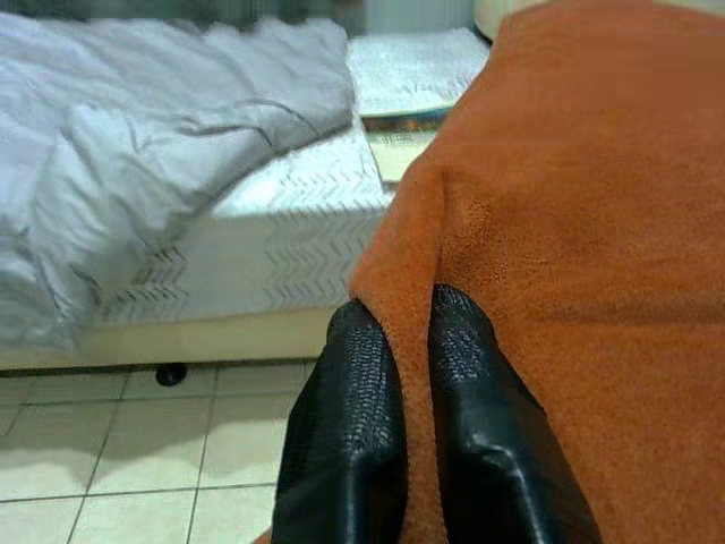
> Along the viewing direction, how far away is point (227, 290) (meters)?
0.760m
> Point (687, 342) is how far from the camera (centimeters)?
9.6cm
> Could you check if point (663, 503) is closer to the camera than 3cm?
nope
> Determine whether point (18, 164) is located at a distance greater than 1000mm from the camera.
nope
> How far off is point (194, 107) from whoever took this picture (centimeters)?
88.8cm
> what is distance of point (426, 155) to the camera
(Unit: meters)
0.119m
